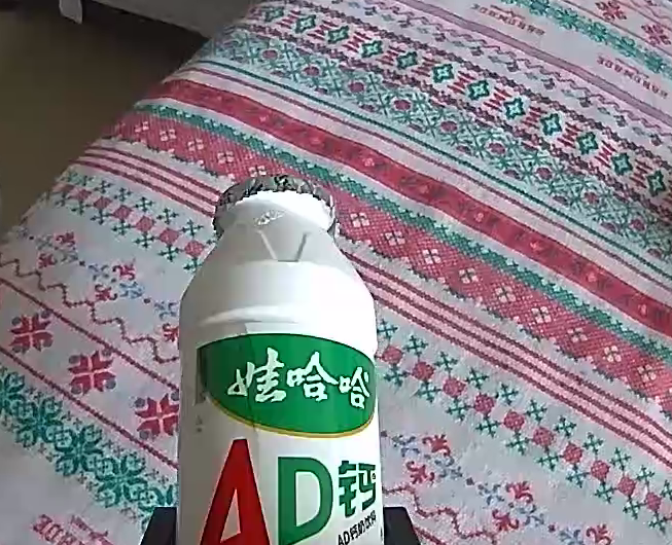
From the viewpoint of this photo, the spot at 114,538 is 0.163 metres away.
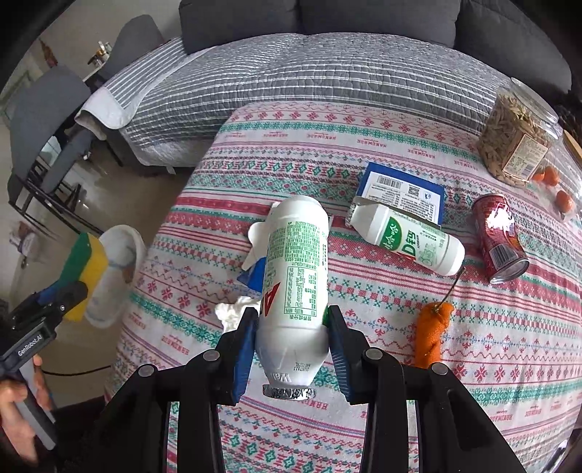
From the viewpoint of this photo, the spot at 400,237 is 0.174 metres away.
